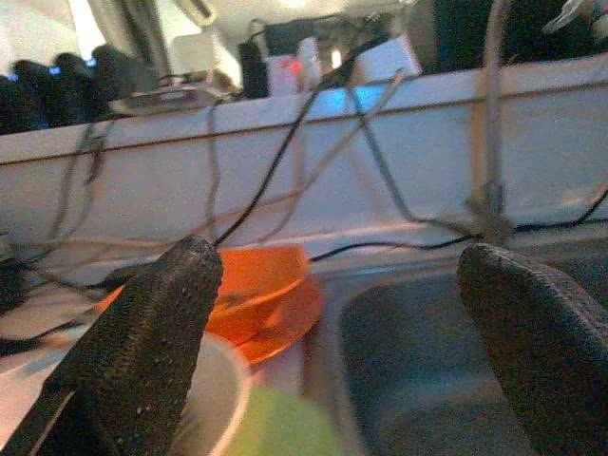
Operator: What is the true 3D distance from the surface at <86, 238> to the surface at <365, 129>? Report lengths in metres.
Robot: Around 0.425 metres.
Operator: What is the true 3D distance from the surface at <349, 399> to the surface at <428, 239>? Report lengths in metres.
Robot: Around 0.321 metres.
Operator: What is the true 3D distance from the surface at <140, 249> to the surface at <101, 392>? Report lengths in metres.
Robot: Around 0.542 metres.
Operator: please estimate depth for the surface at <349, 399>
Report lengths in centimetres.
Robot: The depth is 27.2 centimetres.
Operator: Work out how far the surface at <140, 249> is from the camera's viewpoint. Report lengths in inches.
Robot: Depth: 21.8 inches.
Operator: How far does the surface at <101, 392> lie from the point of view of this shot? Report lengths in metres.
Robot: It's about 0.055 metres away.
